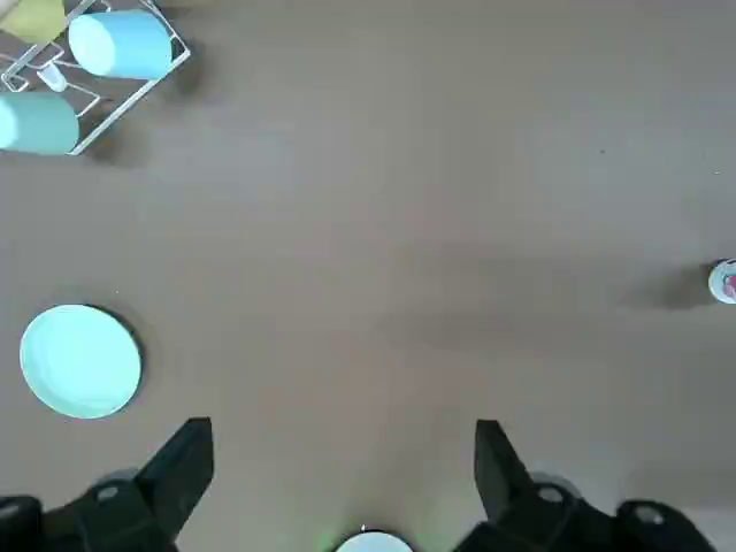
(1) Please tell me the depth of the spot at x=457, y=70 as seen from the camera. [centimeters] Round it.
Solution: approx. 62 cm
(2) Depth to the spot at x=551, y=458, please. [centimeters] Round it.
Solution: approx. 72 cm
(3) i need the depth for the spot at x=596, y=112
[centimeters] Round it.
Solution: approx. 63 cm
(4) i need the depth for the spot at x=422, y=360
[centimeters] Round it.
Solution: approx. 69 cm
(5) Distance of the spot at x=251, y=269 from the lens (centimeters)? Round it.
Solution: approx. 67 cm
